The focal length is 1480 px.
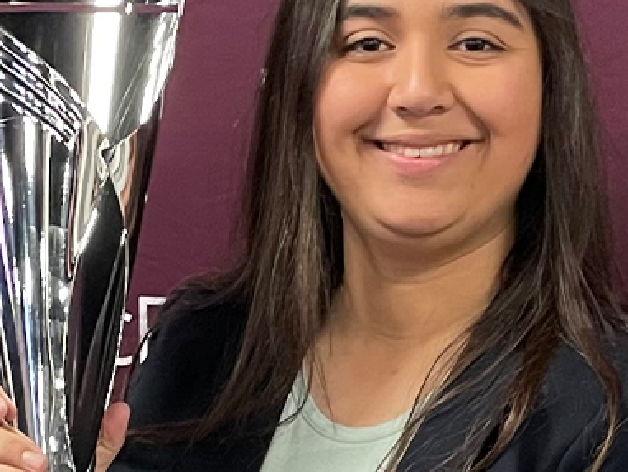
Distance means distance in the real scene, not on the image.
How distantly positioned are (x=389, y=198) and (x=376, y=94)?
72 mm

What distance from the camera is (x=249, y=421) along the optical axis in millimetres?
1106

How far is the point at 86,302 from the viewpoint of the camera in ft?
3.33

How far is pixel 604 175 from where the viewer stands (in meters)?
1.10

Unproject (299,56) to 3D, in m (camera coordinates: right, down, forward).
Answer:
(-0.01, -0.13, 1.05)

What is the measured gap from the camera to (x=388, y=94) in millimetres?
1015

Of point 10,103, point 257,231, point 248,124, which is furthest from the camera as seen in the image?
point 248,124

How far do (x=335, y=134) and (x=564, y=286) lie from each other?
19 centimetres

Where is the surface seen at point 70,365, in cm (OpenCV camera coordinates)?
(-17, 9, 102)

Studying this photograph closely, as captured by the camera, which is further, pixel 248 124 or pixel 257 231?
pixel 248 124

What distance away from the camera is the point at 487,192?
103cm

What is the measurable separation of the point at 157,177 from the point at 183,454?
1.38 ft

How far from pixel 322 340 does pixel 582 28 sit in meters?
0.32

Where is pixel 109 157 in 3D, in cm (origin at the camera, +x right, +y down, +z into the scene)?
(-14, -5, 101)

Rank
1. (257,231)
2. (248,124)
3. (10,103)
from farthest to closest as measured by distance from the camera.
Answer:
(248,124), (257,231), (10,103)

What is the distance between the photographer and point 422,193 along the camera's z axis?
102 cm

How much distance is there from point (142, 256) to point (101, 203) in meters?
0.47

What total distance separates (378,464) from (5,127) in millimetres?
340

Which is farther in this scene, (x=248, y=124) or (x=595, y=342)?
(x=248, y=124)

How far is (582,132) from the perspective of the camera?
1036 millimetres

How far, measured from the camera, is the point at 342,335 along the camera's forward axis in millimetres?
1143

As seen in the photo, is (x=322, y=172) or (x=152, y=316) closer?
(x=322, y=172)

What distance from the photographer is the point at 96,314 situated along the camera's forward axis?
1019 millimetres
